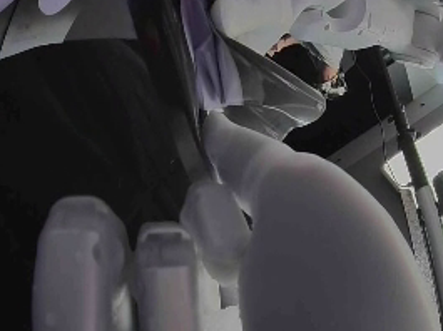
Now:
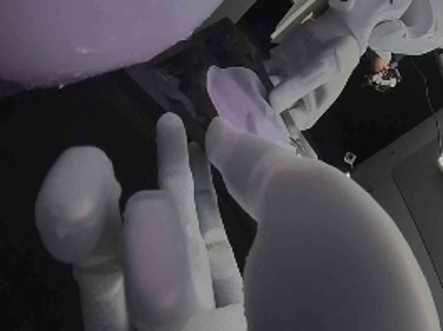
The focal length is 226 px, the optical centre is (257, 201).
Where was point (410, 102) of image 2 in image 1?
[356, 111]
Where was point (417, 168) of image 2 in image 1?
[362, 174]
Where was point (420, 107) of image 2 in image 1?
[365, 116]
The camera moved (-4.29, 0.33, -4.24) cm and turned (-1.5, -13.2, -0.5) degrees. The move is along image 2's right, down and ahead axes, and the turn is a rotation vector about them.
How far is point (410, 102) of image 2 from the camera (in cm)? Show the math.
Match in image 1: (356, 111)
Lens distortion: too large to triangulate
Depth by eye ~ 227.7 cm
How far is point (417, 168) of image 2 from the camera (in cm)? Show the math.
Match in image 1: (362, 174)
Lens distortion: too large to triangulate
Depth by eye ~ 200.5 cm
